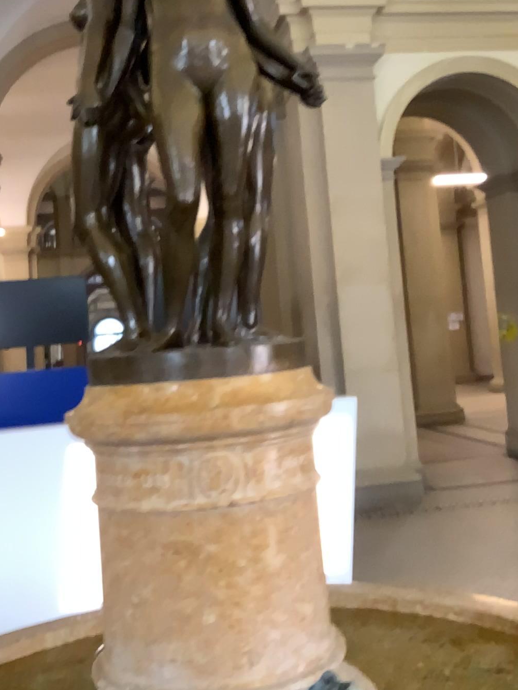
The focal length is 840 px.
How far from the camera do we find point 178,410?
1.50 metres

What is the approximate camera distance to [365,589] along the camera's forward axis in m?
2.51

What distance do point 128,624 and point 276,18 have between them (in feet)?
3.97

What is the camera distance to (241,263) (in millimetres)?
1678

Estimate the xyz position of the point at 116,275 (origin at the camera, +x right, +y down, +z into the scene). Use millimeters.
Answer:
(-291, -144, 1712)

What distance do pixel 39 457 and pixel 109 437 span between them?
3.40 metres

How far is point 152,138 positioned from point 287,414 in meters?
0.56

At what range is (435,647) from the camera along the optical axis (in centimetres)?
226

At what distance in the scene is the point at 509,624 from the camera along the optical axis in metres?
2.22

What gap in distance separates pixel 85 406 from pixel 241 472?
31 centimetres

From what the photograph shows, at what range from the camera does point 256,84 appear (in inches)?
62.5

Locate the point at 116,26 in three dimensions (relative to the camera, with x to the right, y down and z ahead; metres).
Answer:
(-0.28, -0.63, 1.63)

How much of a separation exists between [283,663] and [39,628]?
3.85 ft

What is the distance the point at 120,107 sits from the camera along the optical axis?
1.66 metres

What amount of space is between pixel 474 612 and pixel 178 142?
1533 millimetres

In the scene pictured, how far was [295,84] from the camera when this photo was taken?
1.68m

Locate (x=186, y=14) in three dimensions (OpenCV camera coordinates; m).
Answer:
(-0.13, -0.61, 1.51)

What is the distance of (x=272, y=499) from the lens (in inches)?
61.0
